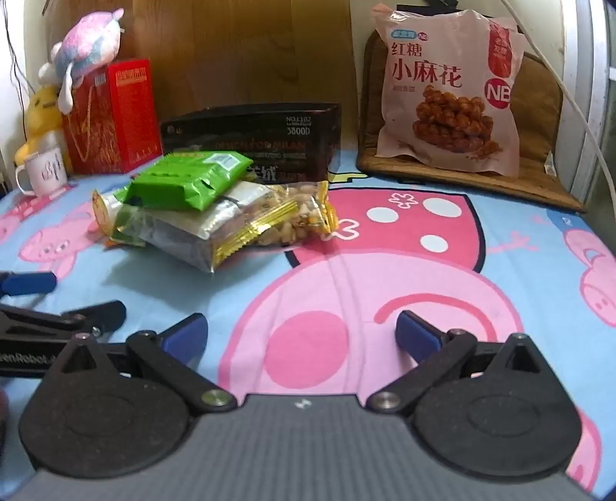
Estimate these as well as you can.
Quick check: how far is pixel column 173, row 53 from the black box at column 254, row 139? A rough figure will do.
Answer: Roughly 32 centimeters
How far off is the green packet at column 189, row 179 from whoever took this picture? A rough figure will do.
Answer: Roughly 16 centimeters
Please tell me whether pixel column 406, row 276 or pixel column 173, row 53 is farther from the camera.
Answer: Pixel column 173, row 53
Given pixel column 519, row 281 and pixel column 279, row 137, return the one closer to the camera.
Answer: Pixel column 519, row 281
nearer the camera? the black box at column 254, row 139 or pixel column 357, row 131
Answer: The black box at column 254, row 139
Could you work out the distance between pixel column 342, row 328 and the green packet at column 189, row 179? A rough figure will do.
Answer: Roughly 12 centimeters
